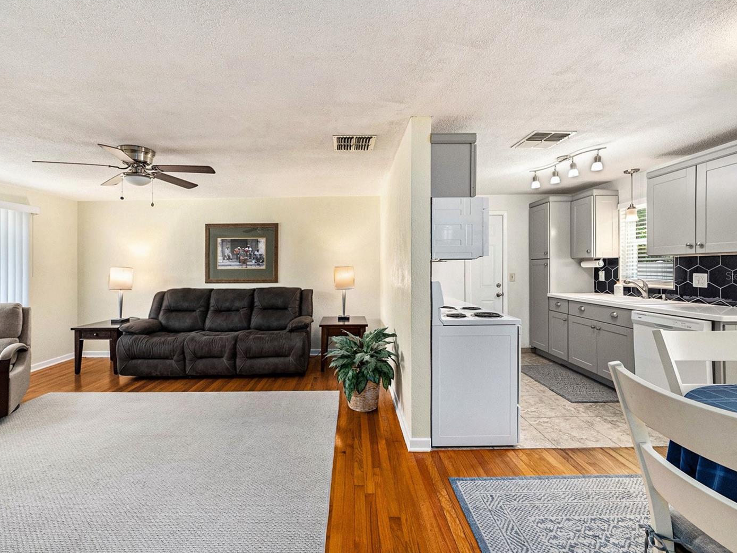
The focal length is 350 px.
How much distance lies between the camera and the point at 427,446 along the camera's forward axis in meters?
2.51

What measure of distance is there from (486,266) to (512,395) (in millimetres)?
3110

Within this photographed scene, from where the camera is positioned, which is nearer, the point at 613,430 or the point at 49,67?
the point at 49,67

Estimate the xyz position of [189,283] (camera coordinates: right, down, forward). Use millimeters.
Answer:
(-2779, 113, 5241)

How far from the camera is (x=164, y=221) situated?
519 cm

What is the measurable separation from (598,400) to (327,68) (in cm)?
375

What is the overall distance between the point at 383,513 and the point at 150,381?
345cm

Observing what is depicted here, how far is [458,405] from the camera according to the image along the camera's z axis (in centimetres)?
255

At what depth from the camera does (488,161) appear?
364cm

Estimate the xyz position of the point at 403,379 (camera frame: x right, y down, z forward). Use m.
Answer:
(0.27, 0.83, 2.83)

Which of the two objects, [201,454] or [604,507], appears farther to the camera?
[201,454]

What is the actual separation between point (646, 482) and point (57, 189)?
6.09m

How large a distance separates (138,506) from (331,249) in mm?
3913

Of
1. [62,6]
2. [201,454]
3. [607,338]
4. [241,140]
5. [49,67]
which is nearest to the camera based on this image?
[62,6]

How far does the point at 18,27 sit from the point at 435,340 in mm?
2768

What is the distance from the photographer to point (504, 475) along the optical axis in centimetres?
223

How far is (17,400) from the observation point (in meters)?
2.95

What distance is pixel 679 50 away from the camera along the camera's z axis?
1796mm

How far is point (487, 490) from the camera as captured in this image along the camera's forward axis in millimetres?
2069

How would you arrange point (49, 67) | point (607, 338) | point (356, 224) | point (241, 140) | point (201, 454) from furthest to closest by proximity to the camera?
point (356, 224) → point (607, 338) → point (241, 140) → point (201, 454) → point (49, 67)

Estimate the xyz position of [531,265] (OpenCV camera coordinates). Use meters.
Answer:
(2.40, -0.17, 5.32)

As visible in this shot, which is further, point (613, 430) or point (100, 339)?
point (100, 339)

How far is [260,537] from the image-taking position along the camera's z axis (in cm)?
163
